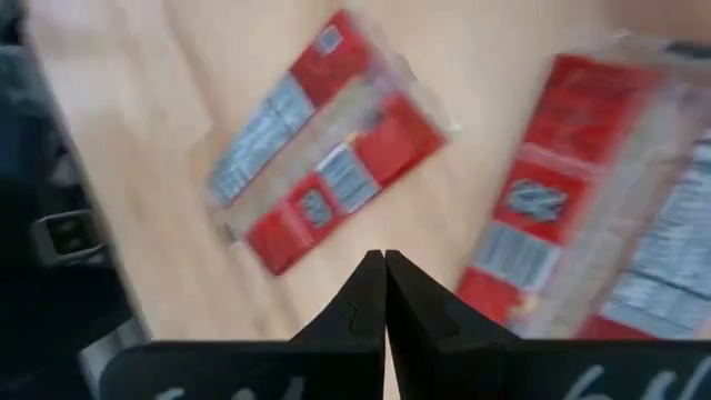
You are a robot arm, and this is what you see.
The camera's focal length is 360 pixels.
Along the camera's viewing axis, the spot at (x=429, y=302) is 2.8 in out.
The z-distance from the camera to the spot at (x=327, y=125) is 9.4 in.
The spot at (x=282, y=207) is at a depth of 10.1 in.
The estimated distance from the spot at (x=253, y=110) to the spot at (x=282, y=207) is 3.0 in.
In this image, the depth of the spot at (x=253, y=110) is roughly 10.6 in.
